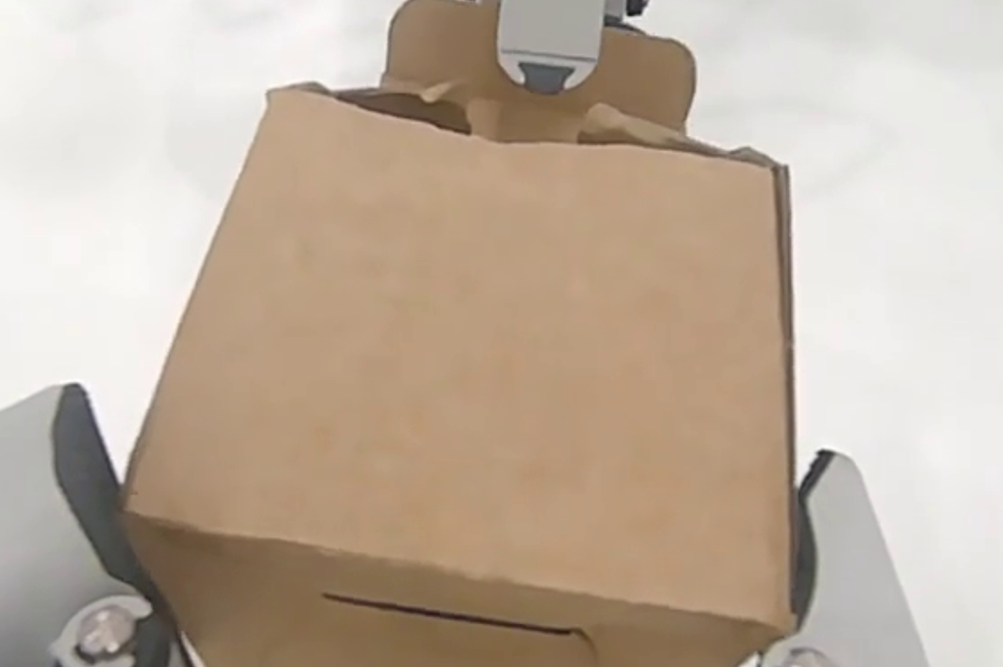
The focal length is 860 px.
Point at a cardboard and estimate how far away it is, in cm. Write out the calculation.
Position in the image: (460, 467)
Edge pixels: (181, 322), (790, 430)
Size in pixels = sqrt((790 - 181)^2 + (430 - 322)^2) = 619 px
Real size ≈ 7.8 cm
Depth = focal length * real size / size in pixels = 860 * 7.8 / 619 = 10.8 cm
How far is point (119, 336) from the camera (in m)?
0.206
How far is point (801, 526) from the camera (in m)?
0.105
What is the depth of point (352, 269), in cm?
11.4
